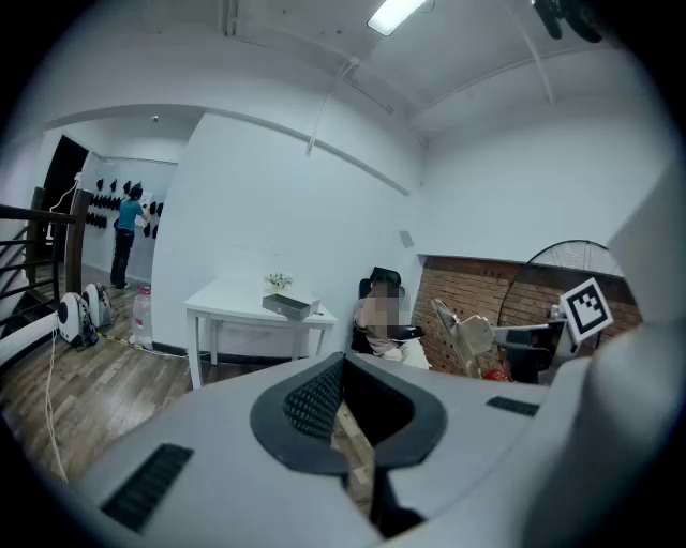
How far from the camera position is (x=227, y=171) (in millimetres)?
1008

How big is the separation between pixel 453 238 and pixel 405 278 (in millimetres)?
698

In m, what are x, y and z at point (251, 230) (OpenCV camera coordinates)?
(-0.736, -0.350, 1.177)

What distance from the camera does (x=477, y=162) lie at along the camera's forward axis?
125.1 cm

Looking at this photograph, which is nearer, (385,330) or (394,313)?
(385,330)

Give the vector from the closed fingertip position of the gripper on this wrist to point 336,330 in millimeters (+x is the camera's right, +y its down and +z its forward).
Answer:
(-83, 543, 1548)

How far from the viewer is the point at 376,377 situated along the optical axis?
0.076m

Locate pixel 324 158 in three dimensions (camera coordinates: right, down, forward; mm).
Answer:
(-179, -1097, 1343)

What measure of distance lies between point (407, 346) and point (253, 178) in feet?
5.787

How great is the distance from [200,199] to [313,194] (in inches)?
37.06

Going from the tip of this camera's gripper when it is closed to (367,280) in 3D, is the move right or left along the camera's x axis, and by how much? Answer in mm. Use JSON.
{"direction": "right", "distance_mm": 247}

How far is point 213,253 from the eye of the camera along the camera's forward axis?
1066 millimetres

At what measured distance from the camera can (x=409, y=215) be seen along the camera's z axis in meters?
1.914

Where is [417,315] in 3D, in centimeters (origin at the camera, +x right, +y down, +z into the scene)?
(90.6, 50.4, 184.1)

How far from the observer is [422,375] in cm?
7.3

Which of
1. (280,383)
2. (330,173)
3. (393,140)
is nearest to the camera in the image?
(280,383)

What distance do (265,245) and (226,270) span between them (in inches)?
14.62

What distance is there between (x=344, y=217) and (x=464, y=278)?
1371 millimetres

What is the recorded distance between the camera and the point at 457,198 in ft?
4.797

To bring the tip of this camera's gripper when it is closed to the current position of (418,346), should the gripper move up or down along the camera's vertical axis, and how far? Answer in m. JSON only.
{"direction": "down", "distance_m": 0.463}

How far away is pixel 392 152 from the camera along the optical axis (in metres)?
1.618

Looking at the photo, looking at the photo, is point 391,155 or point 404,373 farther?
point 391,155

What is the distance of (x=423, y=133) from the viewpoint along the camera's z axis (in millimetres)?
1732

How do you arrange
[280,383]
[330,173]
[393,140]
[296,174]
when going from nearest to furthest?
1. [280,383]
2. [296,174]
3. [330,173]
4. [393,140]

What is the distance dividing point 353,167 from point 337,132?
39.8cm

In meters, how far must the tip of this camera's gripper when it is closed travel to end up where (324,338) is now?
0.907

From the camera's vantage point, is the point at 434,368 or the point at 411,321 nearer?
the point at 434,368
